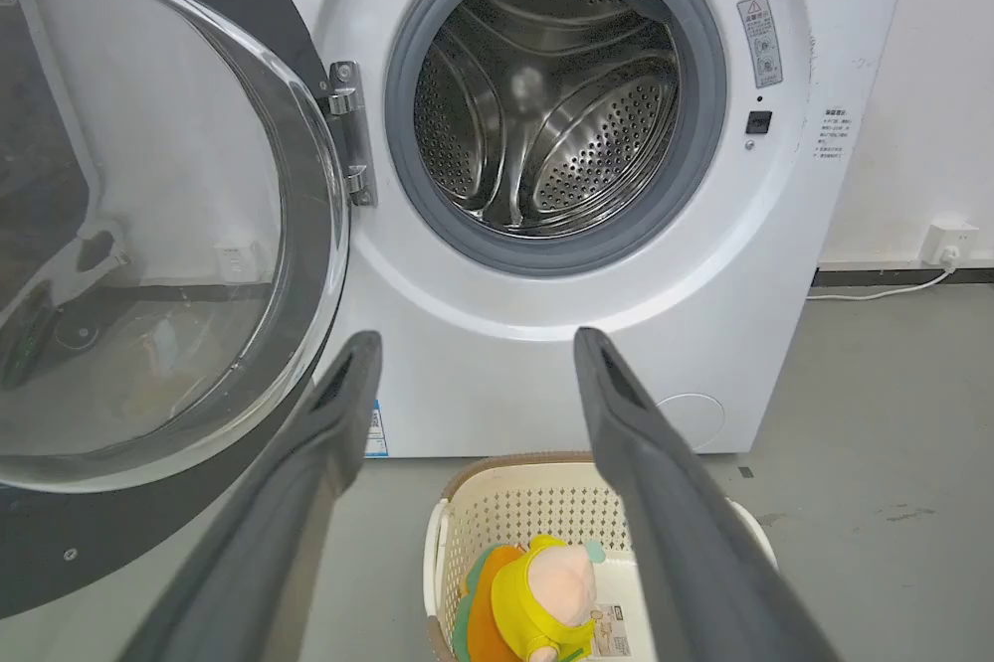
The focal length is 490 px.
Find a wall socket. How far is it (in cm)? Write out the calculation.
Position in the image: (951, 235)
Endpoints: (925, 236), (970, 251)
Apparent size = sqrt((970 - 925)^2 + (251 - 236)^2) = 47 px
True size ≈ 10.9 cm
Distance = focal length * true size / apparent size = 490 * 10.9 / 47 = 113.6 cm
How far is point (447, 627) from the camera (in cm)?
42.1
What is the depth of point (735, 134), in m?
0.485
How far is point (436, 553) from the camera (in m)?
0.435
